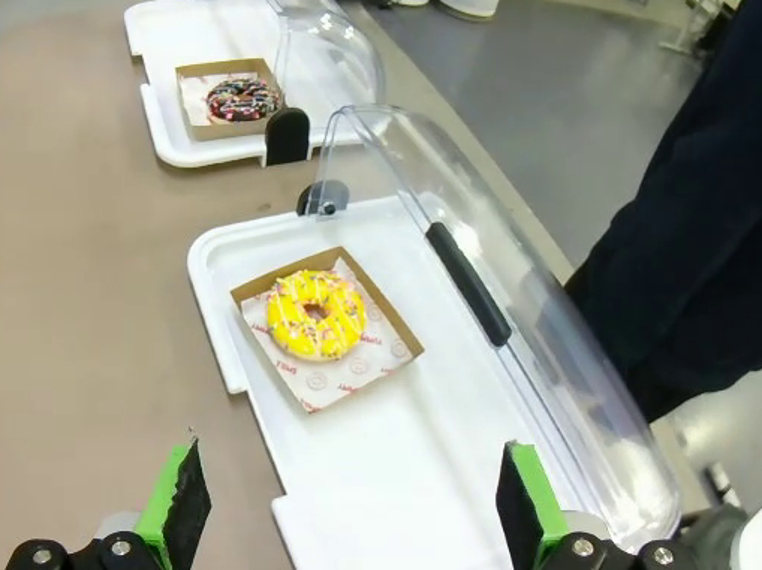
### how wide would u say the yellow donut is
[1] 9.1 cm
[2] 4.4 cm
1

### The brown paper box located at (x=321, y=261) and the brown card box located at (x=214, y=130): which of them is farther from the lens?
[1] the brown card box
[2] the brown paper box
1

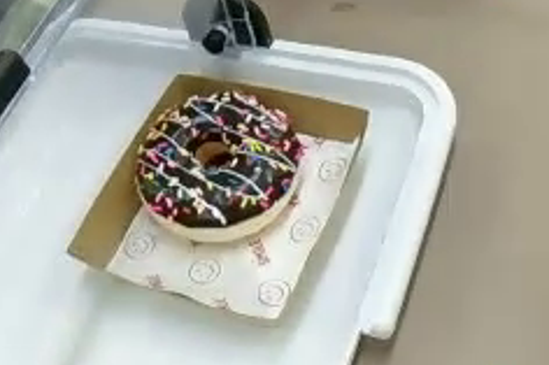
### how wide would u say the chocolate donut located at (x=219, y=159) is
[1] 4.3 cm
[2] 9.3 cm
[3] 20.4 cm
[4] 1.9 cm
2

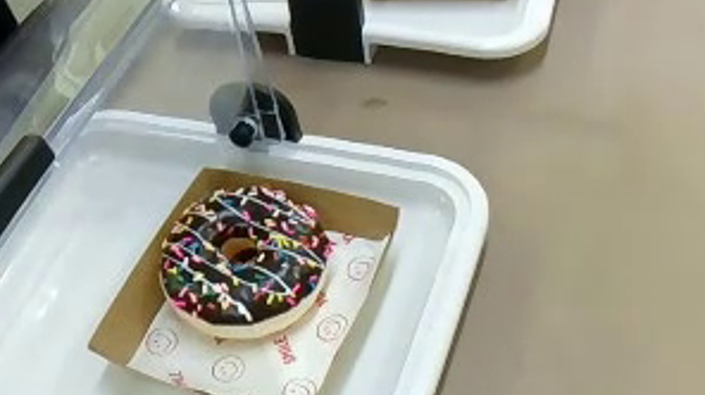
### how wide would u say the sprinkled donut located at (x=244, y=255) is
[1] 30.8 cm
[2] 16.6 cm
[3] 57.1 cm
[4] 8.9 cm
4

